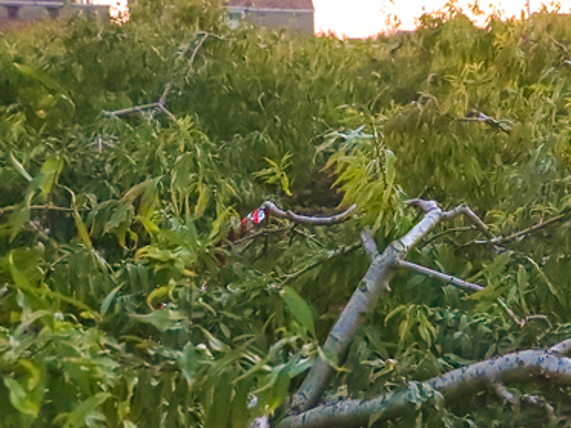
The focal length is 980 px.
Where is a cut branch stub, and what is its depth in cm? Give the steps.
Location: (364, 304)
Opposite edges: (289, 413), (435, 203)
Size in the image = sqrt((435 - 289)^2 + (413 - 203)^2) = 256 px
Physical size ≈ 62.2 cm
Depth = focal length * physical size / size in the image = 980 * 62.2 / 256 = 238.1 cm
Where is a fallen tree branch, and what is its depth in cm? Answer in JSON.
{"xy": [570, 376], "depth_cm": 193.5}
